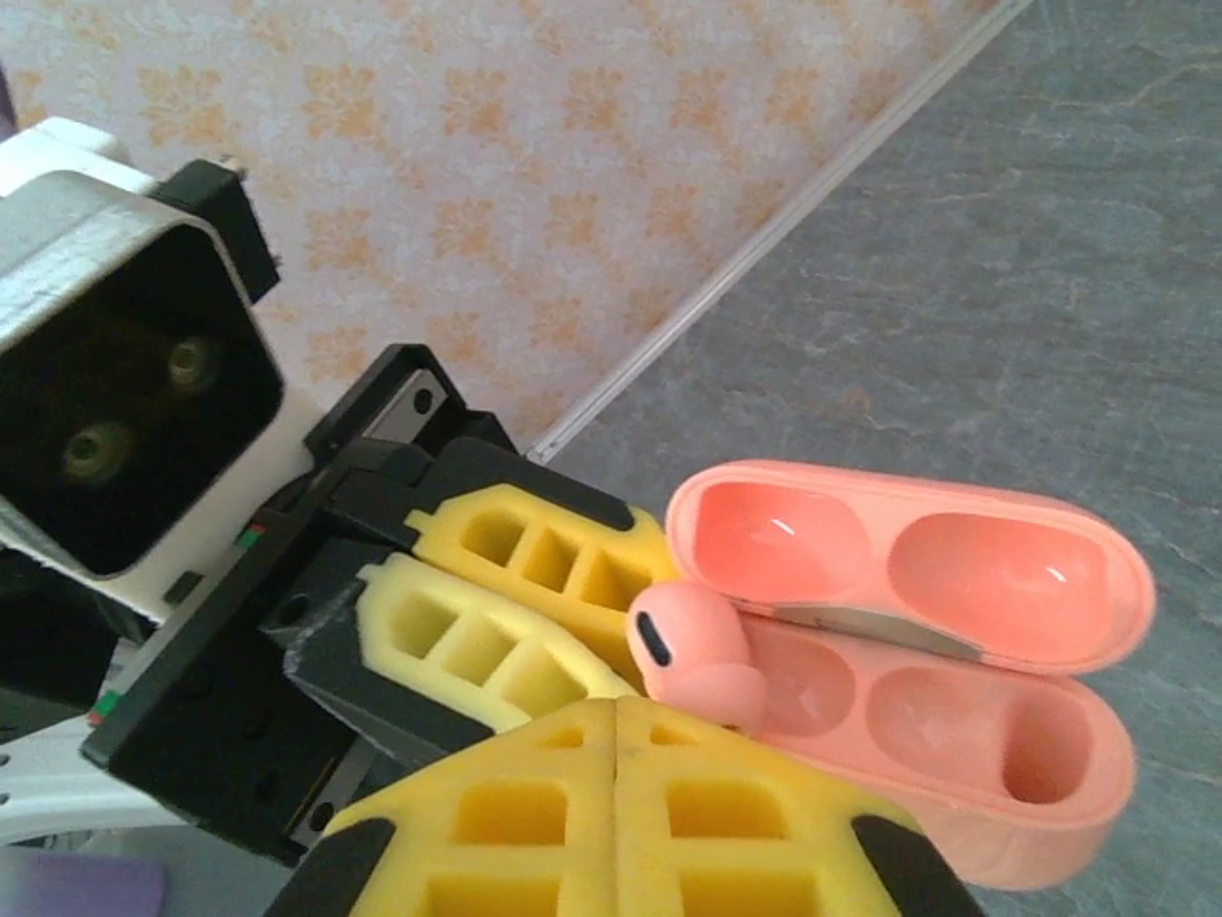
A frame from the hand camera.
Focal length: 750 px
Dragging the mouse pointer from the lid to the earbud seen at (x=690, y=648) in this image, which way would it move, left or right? left
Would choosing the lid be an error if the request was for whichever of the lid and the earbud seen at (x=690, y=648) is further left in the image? yes
